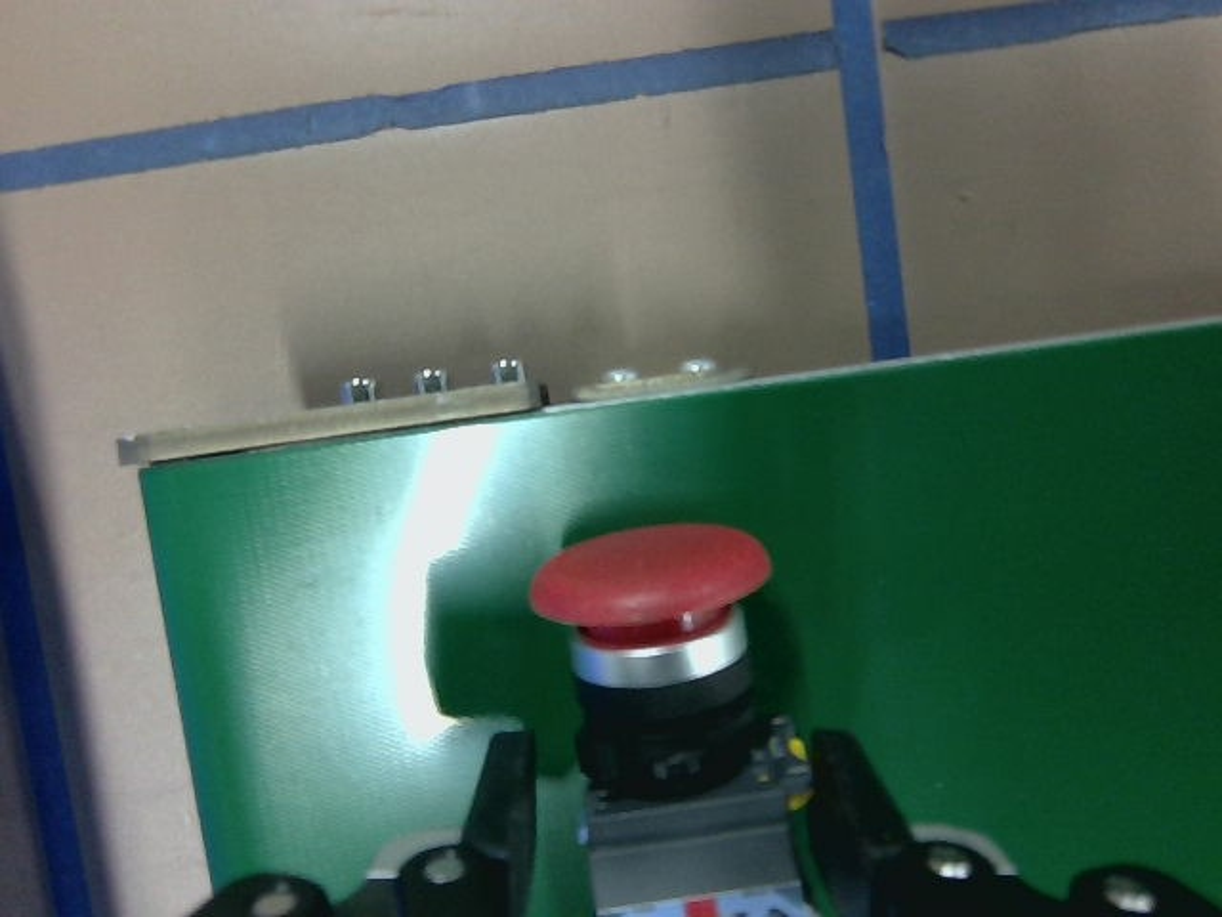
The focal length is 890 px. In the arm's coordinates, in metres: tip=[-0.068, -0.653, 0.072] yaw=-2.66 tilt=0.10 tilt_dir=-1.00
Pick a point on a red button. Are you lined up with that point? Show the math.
Red button: pixel (659, 574)
Where the gripper would land: (684, 779)
Error right in the picture ≈ -0.005 m
Error up in the picture ≈ 0.041 m
Picture right, in the arm's axes = (cos(yaw), sin(yaw)) = (cos(-2.66), sin(-2.66)) = (-0.886, -0.463)
Picture up, in the arm's axes = (-sin(yaw), cos(yaw)) = (0.463, -0.886)
Move = error right × picture right + error up × picture up = -0.005 × (-0.886, -0.463) + 0.041 × (0.463, -0.886) = (0.023, -0.034) m
Goal = tip + move = (-0.068, -0.653) + (0.023, -0.034) = (-0.045, -0.687) m
Length of the move = √(0.023² + (-0.034)²) = 0.041 m
Lined up (within 0.02 m)? 0.041 ≥ 0.02, so no
